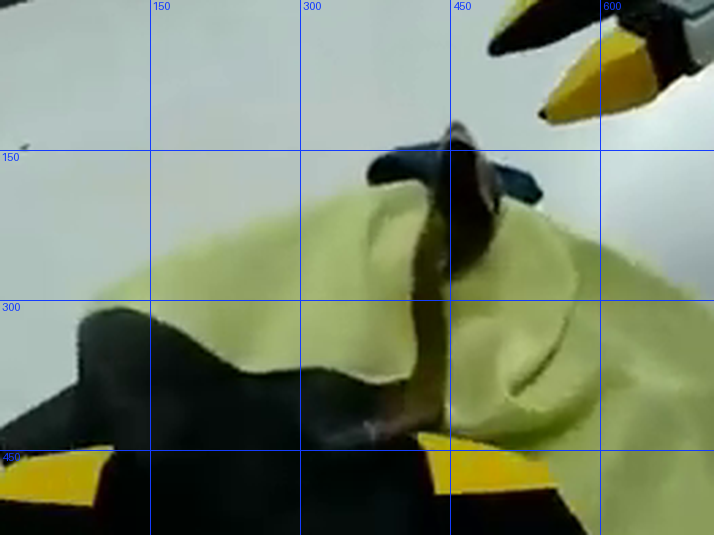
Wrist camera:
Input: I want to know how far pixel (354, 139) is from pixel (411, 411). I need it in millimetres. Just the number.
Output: 247
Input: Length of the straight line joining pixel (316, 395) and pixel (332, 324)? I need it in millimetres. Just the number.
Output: 37
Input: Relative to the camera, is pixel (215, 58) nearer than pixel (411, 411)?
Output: no
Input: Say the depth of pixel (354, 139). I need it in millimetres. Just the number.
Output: 399
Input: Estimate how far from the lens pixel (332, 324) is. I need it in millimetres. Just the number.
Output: 227
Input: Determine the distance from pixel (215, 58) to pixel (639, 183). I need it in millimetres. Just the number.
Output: 407
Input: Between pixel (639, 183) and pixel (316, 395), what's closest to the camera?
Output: pixel (316, 395)
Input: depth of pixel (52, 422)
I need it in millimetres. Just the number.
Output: 163
